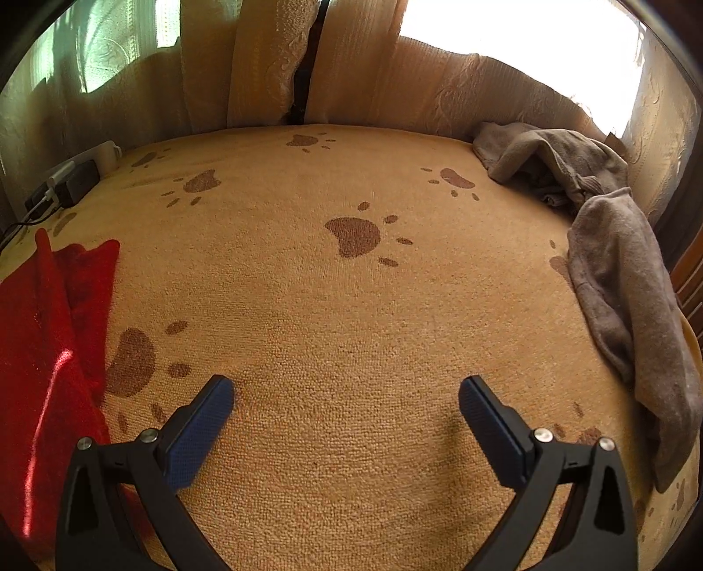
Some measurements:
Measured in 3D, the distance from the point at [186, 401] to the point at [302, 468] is 0.06 m.
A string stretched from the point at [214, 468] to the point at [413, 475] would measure 0.08 m.
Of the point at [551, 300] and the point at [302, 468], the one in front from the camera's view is the point at [302, 468].
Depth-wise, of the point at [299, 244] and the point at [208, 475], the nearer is the point at [208, 475].
